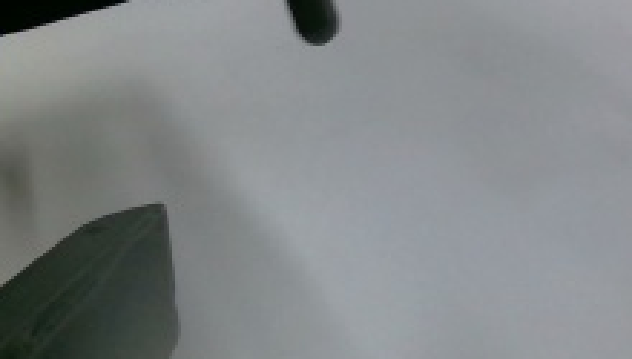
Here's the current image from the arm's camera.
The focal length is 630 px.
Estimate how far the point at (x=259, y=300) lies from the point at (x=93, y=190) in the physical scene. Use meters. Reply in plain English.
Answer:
The point at (x=93, y=190) and the point at (x=259, y=300) sit about 0.122 m from each other.
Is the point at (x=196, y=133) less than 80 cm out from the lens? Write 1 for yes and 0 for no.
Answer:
1
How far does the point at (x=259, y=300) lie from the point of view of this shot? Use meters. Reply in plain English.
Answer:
The depth of the point at (x=259, y=300) is 0.223 m.
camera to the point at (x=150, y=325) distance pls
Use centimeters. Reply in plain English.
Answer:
Looking through the camera, the point at (x=150, y=325) is about 8.5 cm away.
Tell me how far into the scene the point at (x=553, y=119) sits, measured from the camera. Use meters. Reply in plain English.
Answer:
The point at (x=553, y=119) lies at roughly 0.265 m from the camera.
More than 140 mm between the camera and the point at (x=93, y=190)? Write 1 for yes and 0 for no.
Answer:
1
